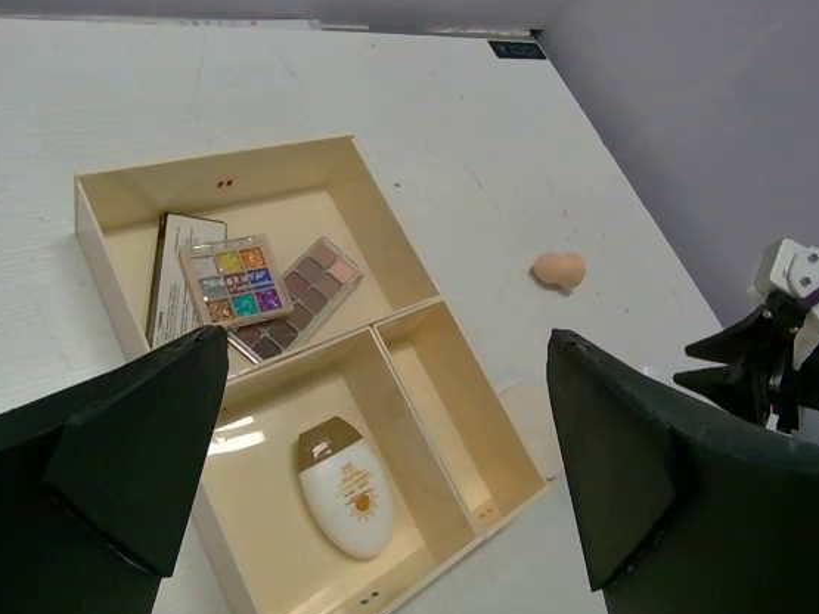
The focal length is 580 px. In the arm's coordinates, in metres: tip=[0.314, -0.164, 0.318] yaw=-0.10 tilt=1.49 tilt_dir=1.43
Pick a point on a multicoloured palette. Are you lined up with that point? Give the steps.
Multicoloured palette: pixel (233, 282)
Going straight down, the gripper lands at: (185, 530)
Error right in the picture ≈ -0.004 m
Error up in the picture ≈ 0.174 m
Picture right, in the arm's axes = (cos(yaw), sin(yaw)) = (cos(-0.10), sin(-0.10)) = (0.995, -0.100)
Picture up, in the arm's axes = (-sin(yaw), cos(yaw)) = (0.100, 0.995)
Move = error right × picture right + error up × picture up = -0.004 × (0.995, -0.100) + 0.174 × (0.100, 0.995) = (0.013, 0.174) m
New position = tip + move = (0.314, -0.164) + (0.013, 0.174) = (0.327, 0.010) m
Length of the move = √(0.013² + 0.174²) = 0.174 m
Lined up (within 0.02 m)? 0.174 ≥ 0.02, so no
